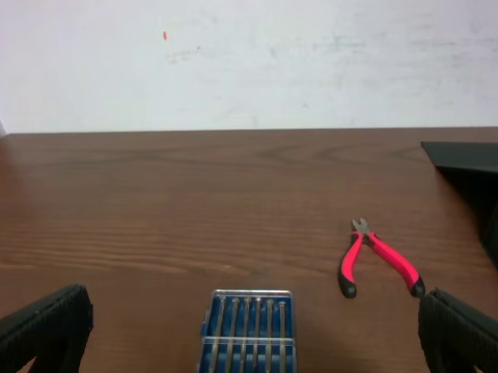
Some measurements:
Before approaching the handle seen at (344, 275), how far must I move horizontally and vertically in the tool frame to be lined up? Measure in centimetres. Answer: Go 7.9 cm right and 13.2 cm down.
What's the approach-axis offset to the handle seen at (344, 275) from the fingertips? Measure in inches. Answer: Approximately 6.5 in.
